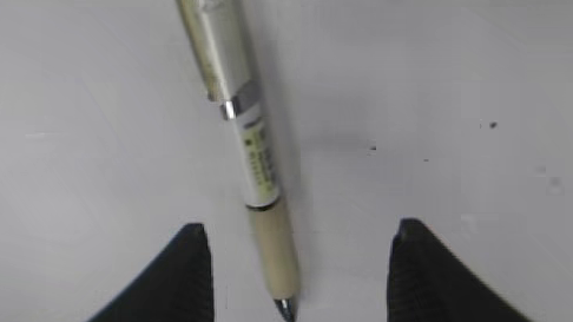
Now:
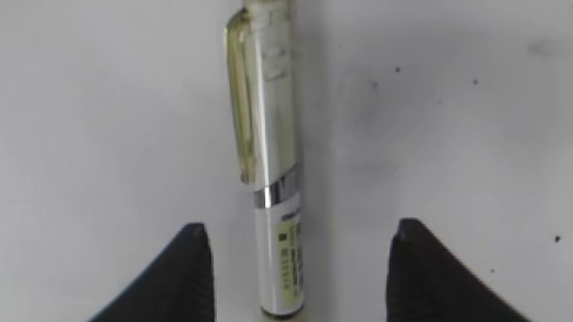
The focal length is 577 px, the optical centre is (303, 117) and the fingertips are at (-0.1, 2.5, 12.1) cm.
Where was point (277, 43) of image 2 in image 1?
out of view
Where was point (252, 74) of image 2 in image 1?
[196, 6]
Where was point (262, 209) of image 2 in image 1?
[228, 120]
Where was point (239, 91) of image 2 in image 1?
[190, 22]
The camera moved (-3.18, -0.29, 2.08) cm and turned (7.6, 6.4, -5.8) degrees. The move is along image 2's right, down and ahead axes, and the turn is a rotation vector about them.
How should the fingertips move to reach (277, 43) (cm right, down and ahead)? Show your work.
Same point in image 1: out of view, so can't triangulate
Depth by eye ≈ 12.8 cm
Right of the camera = (x - centre x) · depth / focal length = (277 - 303) · 12.8 / 577 = -0.6 cm
Down from the camera = (y - centre y) · depth / focal length = (43 - 117) · 12.8 / 577 = -1.6 cm
Offset = (right, down, depth) - fingertips = (-0.6, -1.6, 12.8) - (-0.1, 2.5, 12.1) = (-0.5, -4.1, 0.7) cm
Between the fingers? no
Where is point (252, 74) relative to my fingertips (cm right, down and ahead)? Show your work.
Same point in image 1: (196, 6)
Lens distortion: small
Without the rotation = (196, 6) rotated by (-7.6, -6.4, 5.8) degrees = (138, 68)
Parallax in x = 138 - 252 = -114 px
Pixels from centre = 138 - 303 = -165 px
Depth = (focal length · move right - pixels from centre · move ahead) / parallax = (577 · (-3.18) - (-165) · 2.08) / (-114) = (-1834.86 - (-343.2)) / (-114) = -1491.66 / (-114) = 13.1 cm
Right of the camera = (x - centre x) · depth / focal length = (252 - 303) · 13.1 / 577 = -1.2 cm
Down from the camera = (y - centre y) · depth / focal length = (74 - 117) · 13.1 / 577 = -1.0 cm
Offset = (right, down, depth) - fingertips = (-1.2, -1.0, 13.1) - (-0.1, 2.5, 12.1) = (-1.1, -3.5, 1.0) cm
Between the fingers? no
